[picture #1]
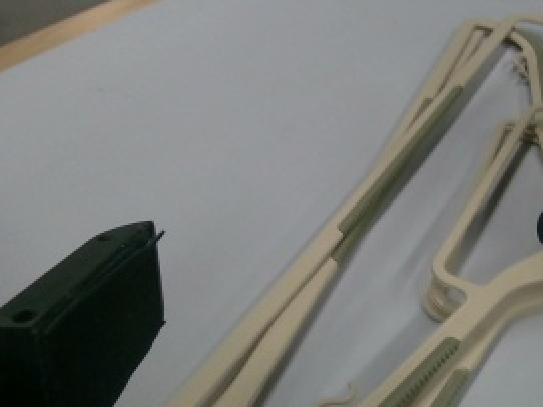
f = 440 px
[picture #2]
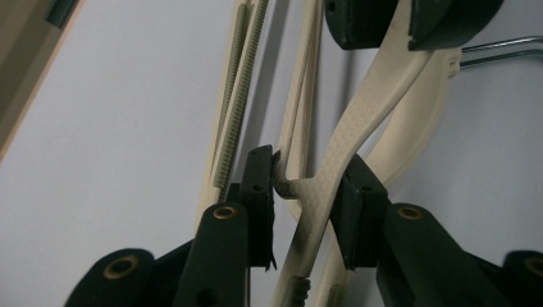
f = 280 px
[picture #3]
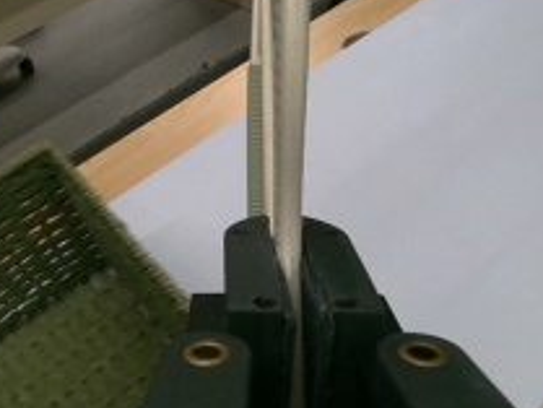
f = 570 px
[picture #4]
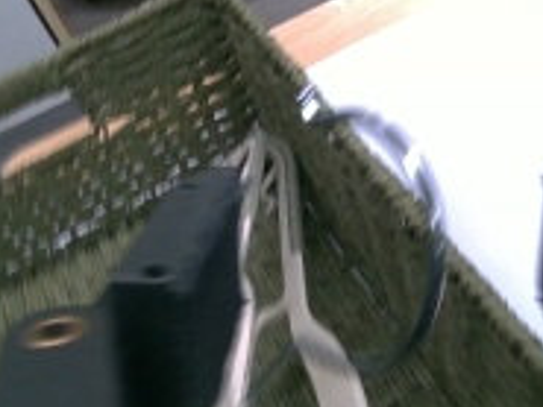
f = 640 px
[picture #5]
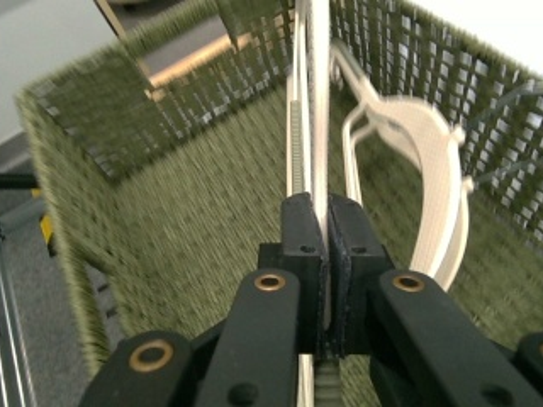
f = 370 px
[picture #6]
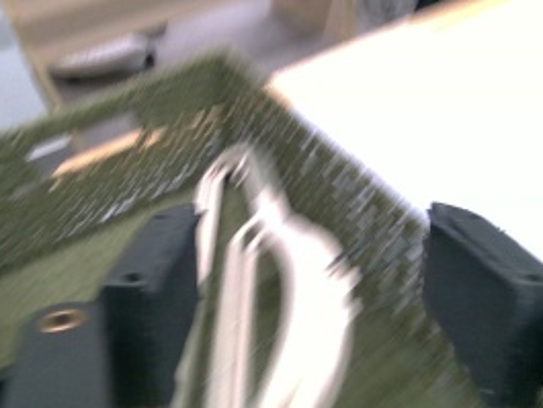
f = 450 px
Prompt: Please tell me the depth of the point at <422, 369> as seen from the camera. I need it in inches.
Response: 11.1 inches

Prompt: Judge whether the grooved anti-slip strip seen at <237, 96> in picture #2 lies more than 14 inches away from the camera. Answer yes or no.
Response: no

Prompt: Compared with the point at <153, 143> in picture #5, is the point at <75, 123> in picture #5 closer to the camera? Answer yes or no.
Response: yes

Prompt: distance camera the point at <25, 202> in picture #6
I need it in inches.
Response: 13.8 inches

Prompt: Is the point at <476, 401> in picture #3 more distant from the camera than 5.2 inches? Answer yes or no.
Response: no

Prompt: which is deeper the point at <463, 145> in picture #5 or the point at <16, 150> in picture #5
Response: the point at <16, 150> in picture #5

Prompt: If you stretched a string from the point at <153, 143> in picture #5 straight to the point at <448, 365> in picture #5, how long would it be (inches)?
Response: 13.6 inches

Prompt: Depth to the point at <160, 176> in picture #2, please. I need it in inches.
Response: 7.8 inches

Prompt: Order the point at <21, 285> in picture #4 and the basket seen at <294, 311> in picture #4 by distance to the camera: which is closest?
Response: the basket seen at <294, 311> in picture #4

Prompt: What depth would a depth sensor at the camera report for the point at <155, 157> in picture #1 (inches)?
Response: 12.0 inches

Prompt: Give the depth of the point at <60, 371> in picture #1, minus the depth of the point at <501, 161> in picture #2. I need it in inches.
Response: -1.8 inches

